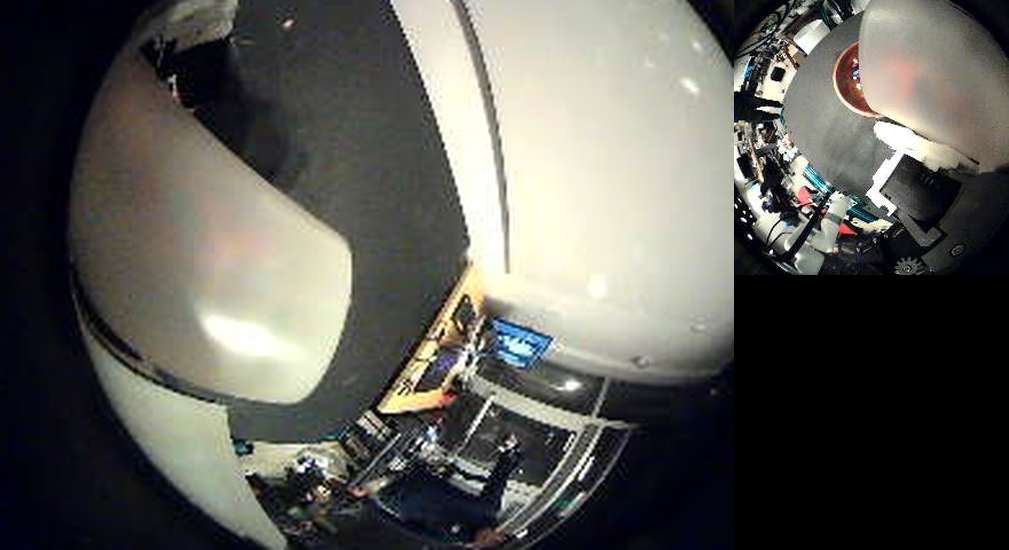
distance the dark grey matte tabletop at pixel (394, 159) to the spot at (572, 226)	22.2 inches.
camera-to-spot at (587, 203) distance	10.7 inches.
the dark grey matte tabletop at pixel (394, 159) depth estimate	14.0 inches.
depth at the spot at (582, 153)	7.8 inches.
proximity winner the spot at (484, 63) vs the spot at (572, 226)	The spot at (484, 63).
